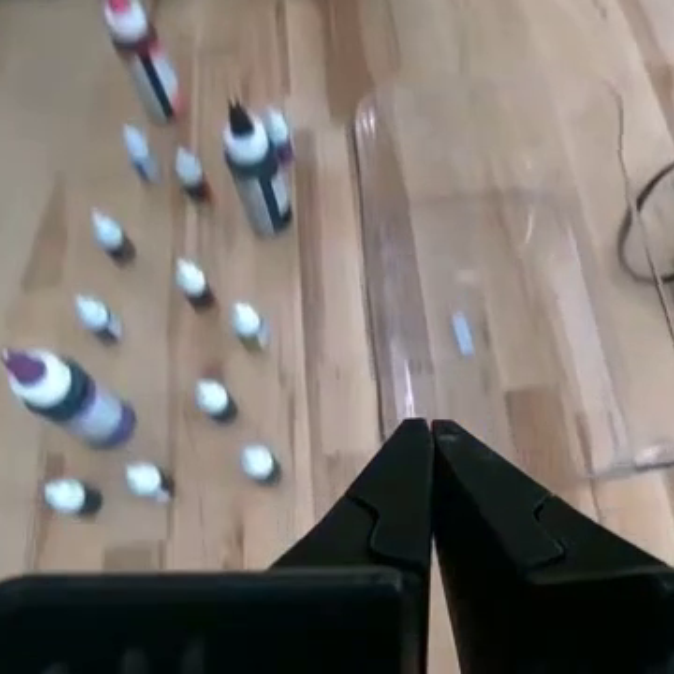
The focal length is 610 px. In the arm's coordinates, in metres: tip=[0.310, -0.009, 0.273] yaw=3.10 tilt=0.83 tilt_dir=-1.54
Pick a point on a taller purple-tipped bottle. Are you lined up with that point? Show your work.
Taller purple-tipped bottle: pixel (53, 384)
Going straight down, the gripper lands at: (427, 580)
Error right in the picture ≈ -0.198 m
Error up in the picture ≈ 0.088 m
Picture right, in the arm's axes = (cos(yaw), sin(yaw)) = (cos(3.10), sin(3.10)) = (-0.999, 0.042)
Picture up, in the arm's axes = (-sin(yaw), cos(yaw)) = (-0.042, -0.999)
Move = error right · picture right + error up · picture up = -0.198 · (-0.999, 0.042) + 0.088 · (-0.042, -0.999) = (0.194, -0.096) m
Target = tip + move = (0.310, -0.009) + (0.194, -0.096) = (0.504, -0.105) m
Length of the move = √(0.194² + (-0.096)²) = 0.216 m
Lined up (within 0.02 m)? 0.216 ≥ 0.02, so no
